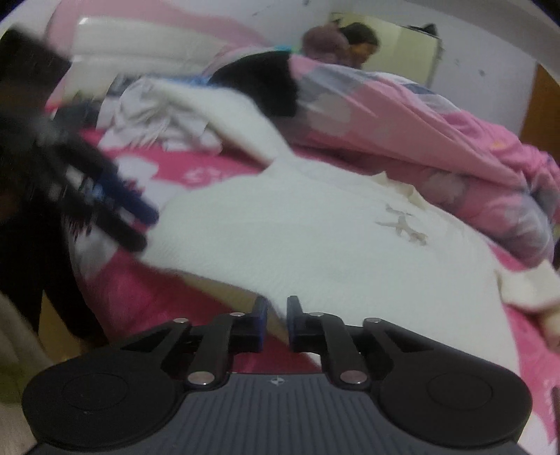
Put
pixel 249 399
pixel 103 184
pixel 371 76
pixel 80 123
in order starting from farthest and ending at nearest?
pixel 371 76 → pixel 80 123 → pixel 103 184 → pixel 249 399

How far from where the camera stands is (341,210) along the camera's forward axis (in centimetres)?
36.5

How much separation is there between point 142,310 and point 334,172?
0.486 metres

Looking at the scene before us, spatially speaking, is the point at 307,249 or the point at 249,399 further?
the point at 307,249

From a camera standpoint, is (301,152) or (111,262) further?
(301,152)

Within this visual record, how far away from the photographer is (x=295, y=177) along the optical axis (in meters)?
0.421

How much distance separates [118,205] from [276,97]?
61.7 cm

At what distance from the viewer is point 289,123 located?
0.689m

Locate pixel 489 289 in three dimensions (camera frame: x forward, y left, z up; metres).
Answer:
(0.291, -0.314, -0.074)

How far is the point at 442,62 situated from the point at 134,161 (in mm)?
2785

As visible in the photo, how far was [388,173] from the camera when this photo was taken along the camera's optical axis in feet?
2.268

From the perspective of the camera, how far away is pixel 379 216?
1.318 ft

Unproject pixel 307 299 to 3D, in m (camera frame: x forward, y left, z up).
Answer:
(0.170, -0.019, -0.039)

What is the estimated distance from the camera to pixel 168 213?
0.775ft

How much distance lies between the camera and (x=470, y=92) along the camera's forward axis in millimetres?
1669

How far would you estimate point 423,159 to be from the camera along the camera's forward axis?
596mm

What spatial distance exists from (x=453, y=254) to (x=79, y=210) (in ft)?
1.551

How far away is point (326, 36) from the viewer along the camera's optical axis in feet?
2.782

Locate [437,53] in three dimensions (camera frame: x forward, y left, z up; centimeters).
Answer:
(152.6, -138.9, 164.2)

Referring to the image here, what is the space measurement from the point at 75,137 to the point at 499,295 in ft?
1.805

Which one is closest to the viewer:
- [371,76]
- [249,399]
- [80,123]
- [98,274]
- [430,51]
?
[249,399]

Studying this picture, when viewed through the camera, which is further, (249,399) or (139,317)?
(139,317)

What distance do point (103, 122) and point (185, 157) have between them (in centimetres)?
25.9
